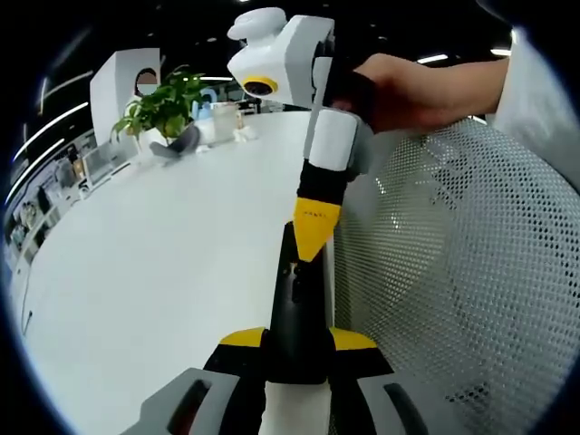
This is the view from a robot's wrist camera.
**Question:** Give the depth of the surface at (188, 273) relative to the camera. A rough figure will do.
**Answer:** about 16 cm

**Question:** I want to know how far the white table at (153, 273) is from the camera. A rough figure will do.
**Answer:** about 16 cm

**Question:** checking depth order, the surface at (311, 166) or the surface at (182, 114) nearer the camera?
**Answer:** the surface at (311, 166)

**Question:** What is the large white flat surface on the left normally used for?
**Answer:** It is a tabletop, normally used for putting things on or working at.

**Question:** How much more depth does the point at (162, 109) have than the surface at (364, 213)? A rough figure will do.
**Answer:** about 19 cm

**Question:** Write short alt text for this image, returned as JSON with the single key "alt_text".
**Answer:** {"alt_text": "Fisheye view of a hand holding a white, black and yellow device between a white table and a silver mesh surface"}

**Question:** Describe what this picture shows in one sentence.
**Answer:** A wide-angle view from a gripper shows a white tabletop with green leaves and small items at the far end, a person's hand holding a white, black and yellow device, and a silver mesh surface on the right.

